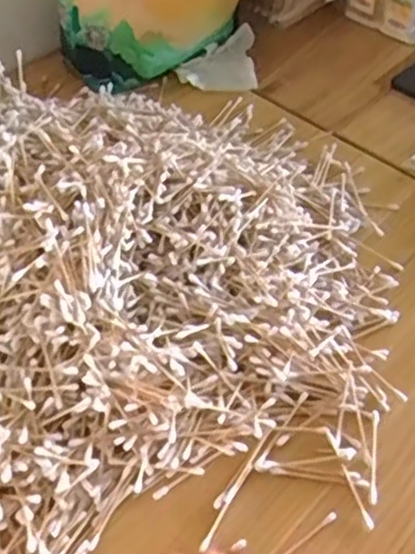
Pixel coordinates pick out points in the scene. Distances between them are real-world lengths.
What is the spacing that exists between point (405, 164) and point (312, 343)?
0.939 feet

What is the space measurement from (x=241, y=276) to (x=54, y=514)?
0.246 meters

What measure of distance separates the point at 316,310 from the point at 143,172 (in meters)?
0.204

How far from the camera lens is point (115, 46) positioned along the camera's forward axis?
827 millimetres

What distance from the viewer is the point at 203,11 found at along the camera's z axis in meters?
0.815

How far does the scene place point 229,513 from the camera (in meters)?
0.545

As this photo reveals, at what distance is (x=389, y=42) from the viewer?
3.067 ft

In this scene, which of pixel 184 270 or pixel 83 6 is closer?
pixel 184 270

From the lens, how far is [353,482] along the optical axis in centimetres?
56.0

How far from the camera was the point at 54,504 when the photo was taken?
545 mm

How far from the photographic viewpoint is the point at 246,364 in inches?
23.62

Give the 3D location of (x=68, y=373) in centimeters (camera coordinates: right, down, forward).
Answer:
(-10.8, 7.3, 55.7)

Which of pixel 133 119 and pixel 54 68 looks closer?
pixel 133 119

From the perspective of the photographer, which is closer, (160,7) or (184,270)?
(184,270)

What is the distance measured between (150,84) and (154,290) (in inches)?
14.33

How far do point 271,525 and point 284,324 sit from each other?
0.159m

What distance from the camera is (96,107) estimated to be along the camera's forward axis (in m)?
0.753

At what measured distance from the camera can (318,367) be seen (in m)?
0.605

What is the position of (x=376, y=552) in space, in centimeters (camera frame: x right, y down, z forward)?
(12.1, 19.5, 52.7)

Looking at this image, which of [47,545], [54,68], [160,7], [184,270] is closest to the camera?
[47,545]

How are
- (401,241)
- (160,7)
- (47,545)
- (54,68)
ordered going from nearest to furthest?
(47,545) < (401,241) < (160,7) < (54,68)

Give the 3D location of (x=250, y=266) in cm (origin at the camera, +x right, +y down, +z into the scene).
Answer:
(3.9, -1.1, 64.6)

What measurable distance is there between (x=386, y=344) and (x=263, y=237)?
148 millimetres
